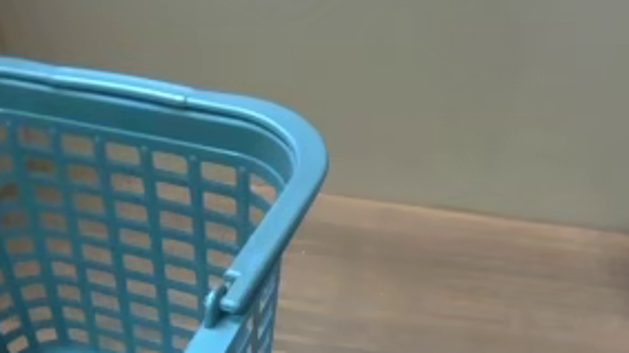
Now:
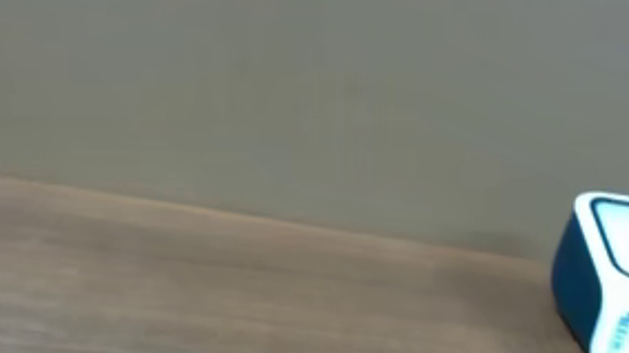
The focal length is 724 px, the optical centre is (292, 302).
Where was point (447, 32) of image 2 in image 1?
[620, 78]
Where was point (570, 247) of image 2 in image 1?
out of view
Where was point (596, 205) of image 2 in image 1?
out of view
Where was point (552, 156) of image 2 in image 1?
out of view
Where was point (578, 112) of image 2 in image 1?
out of view
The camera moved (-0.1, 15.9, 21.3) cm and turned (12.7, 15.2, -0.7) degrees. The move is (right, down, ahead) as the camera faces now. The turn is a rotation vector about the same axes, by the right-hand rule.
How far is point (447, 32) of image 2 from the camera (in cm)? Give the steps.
Same point in image 1: (620, 78)
Lens distortion: small
With the camera's turn undone = (620, 78) rotated by (-12.7, -15.2, 0.7) degrees = (402, 259)
Shift in y = 259 − 32 = 227 px
Pixels from centre = 259 − 302 = -43 px
Depth = (focal length × move down − pixels from centre × move ahead) / shift = (724 × 15.9 − (-43) × 21.3) / 227 = (11511.6 − (-915.9)) / 227 = 12427.5 / 227 = 54.7 cm
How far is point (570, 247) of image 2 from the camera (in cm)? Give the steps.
Same point in image 1: out of view, so can't triangulate
Estimated depth ≈ 53.5 cm
